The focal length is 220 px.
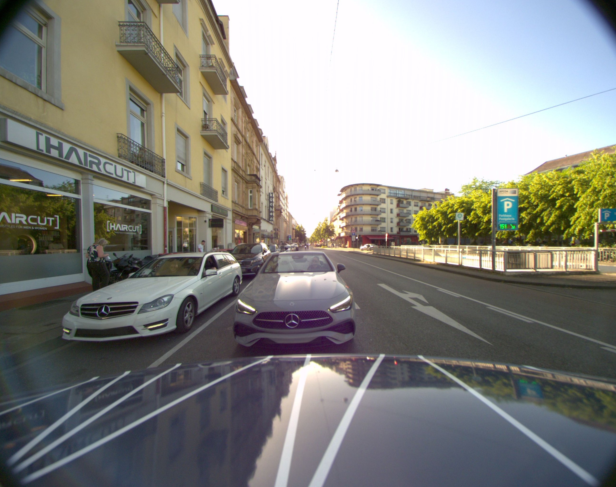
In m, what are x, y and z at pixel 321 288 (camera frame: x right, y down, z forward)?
(0.22, 0.76, 3.63)

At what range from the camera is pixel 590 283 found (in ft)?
26.1

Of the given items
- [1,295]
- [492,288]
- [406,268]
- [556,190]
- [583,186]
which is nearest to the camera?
[1,295]

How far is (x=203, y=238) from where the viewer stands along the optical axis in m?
14.4

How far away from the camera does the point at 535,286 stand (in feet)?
25.7

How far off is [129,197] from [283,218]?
51.6m

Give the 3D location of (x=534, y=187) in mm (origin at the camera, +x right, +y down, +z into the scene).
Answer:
(19953, -4906, 19066)

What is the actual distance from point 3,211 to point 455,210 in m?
36.6

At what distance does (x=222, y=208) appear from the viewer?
55.2 ft

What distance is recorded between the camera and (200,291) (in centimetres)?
456

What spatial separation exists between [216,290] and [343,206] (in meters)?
62.2

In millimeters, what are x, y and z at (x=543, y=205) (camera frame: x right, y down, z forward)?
(19331, -3114, 17714)

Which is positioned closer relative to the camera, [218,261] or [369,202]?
[218,261]

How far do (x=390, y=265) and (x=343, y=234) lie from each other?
167 ft

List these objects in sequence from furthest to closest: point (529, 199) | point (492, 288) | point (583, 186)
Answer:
point (529, 199) > point (583, 186) > point (492, 288)

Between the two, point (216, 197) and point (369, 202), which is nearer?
point (216, 197)

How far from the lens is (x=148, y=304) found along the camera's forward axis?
3547 millimetres

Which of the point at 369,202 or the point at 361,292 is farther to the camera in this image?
the point at 369,202

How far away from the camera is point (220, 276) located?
5.72 meters

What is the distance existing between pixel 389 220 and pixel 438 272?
5562 centimetres

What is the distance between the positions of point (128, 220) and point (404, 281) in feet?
45.3

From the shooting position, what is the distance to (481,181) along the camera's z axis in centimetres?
4279

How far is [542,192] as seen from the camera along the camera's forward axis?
1862 centimetres
